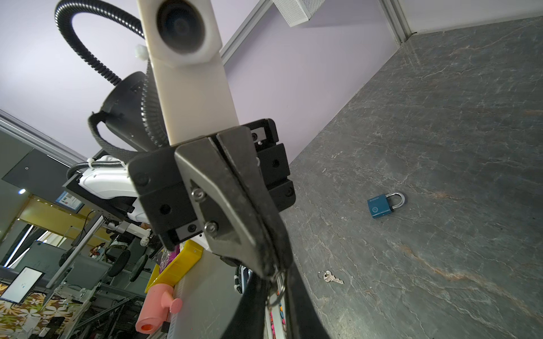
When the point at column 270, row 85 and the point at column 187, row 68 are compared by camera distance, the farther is the point at column 270, row 85.
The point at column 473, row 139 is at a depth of 320 millimetres.
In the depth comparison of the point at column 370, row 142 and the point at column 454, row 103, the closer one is the point at column 454, row 103.
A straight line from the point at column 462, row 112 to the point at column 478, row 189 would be 160 millimetres long.
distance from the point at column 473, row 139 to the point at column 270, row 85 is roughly 518 millimetres
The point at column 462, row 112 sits 359 millimetres from the camera.
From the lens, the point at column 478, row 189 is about 279 millimetres away.
